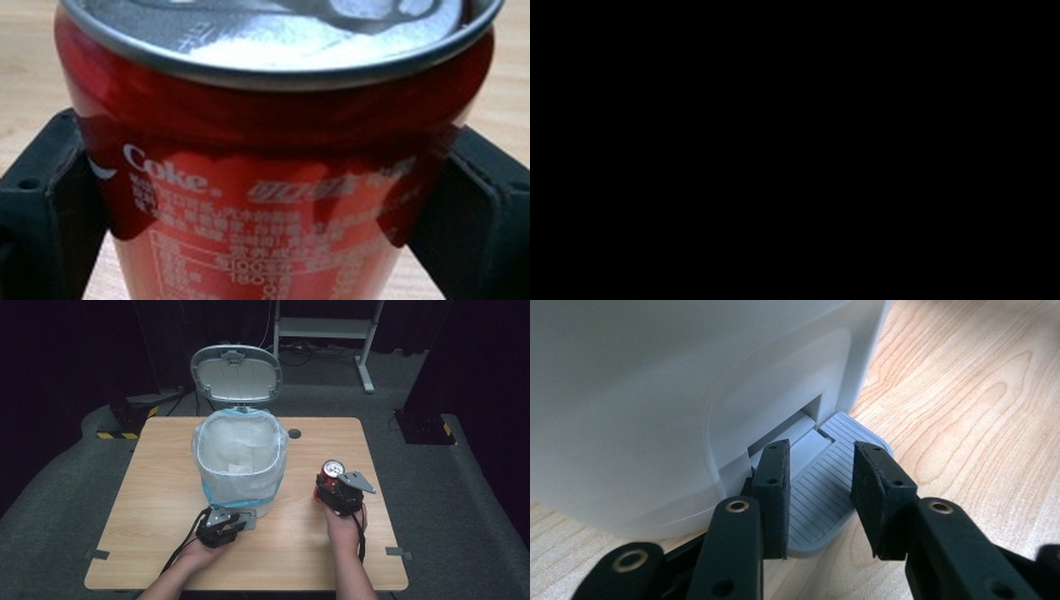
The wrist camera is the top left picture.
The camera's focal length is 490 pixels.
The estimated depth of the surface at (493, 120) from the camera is 29.7 cm.
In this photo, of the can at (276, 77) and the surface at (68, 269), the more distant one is the surface at (68, 269).
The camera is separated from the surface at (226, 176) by 6.3 cm.
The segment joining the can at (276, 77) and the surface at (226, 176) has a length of 1.5 cm.
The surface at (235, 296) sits 8.0 cm from the camera.
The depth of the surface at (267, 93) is 5.7 cm.
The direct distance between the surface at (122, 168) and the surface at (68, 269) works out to 2.0 cm.
